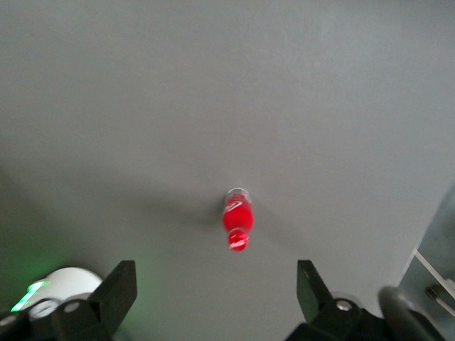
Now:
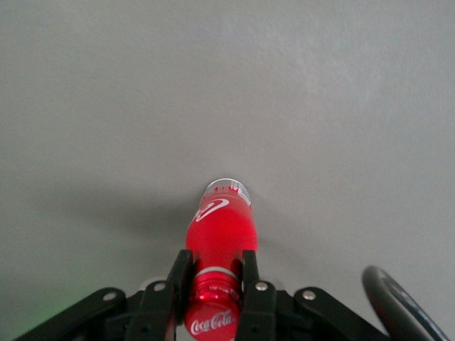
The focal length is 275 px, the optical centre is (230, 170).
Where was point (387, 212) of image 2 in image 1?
[321, 208]
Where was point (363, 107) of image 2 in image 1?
[307, 152]
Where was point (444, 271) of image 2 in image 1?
[353, 240]
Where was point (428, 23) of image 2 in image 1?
[340, 111]
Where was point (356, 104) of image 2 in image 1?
[304, 151]
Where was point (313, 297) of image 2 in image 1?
on the gripper
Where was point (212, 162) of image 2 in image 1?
[227, 180]
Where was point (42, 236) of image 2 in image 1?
[133, 218]
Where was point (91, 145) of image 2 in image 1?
[162, 170]
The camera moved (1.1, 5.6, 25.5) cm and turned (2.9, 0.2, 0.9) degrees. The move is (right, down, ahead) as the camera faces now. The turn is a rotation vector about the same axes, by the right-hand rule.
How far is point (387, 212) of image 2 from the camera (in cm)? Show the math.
Match in image 1: (321, 208)
Lens distortion: small
Corrected for the turn = (321, 208) rotated by (-2.9, -0.2, -0.9) degrees = (321, 221)
Disparity in x = 321 - 387 = -66 px
Pixels from centre = 321 - 230 = 91 px
Depth = (focal length · move right - pixels from centre · move ahead) / disparity = (275 · 1.1 - 91 · 25.5) / (-66) = (302.5 - 2320.5) / (-66) = -2018 / (-66) = 30.6 cm
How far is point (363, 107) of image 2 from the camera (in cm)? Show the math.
Match in image 1: (307, 152)
Lens distortion: small
Corrected for the turn = (307, 152) rotated by (-2.9, -0.2, -0.9) degrees = (306, 165)
Disparity in y = 165 - 107 = 58 px
Pixels from centre = 165 - 170 = -5 px
Depth = (focal length · move down - pixels from centre · move ahead) / disparity = (275 · 5.6 - (-5) · 25.5) / 58 = (1540 - (-127.5)) / 58 = 1667.5 / 58 = 28.8 cm
